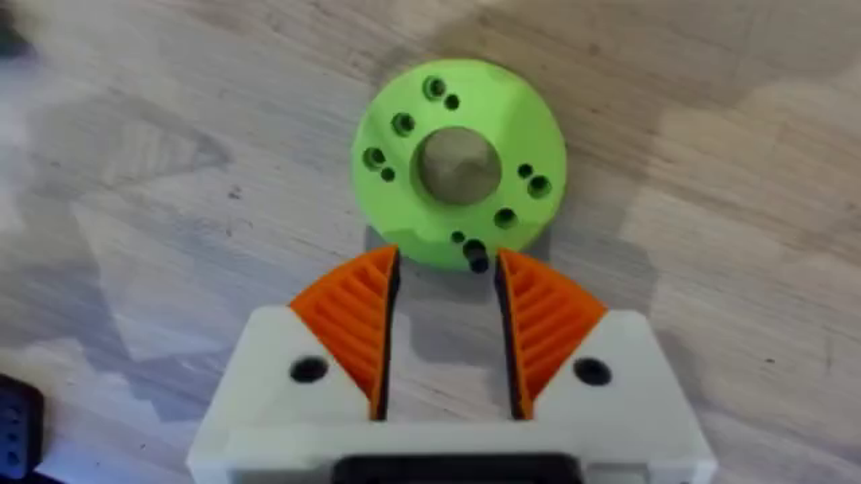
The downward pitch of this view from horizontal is 69°.
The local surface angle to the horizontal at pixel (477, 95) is 7°.
